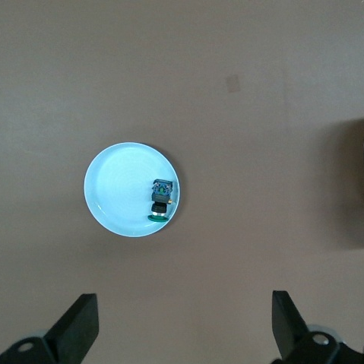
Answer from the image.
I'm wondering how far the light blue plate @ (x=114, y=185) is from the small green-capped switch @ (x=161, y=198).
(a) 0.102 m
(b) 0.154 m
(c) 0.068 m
a
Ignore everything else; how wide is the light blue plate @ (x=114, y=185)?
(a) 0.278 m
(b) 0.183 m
b
